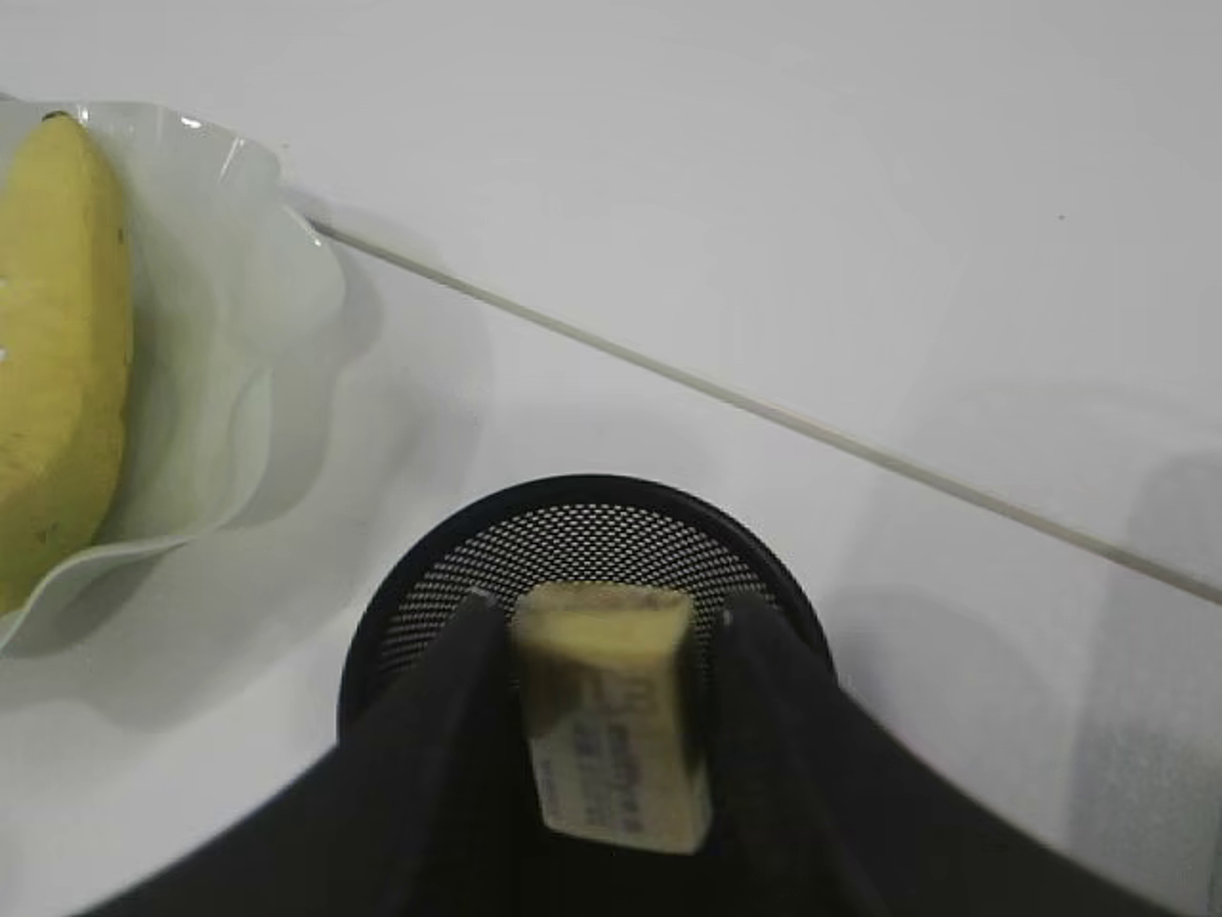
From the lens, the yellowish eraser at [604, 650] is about 107 mm away.
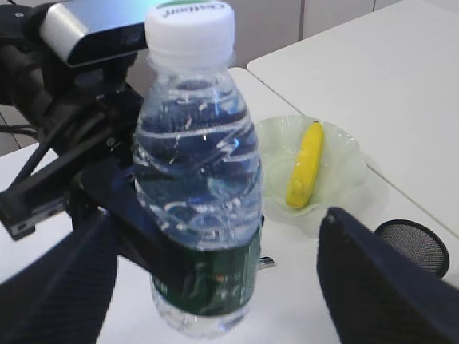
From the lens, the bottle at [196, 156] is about 188 mm away.
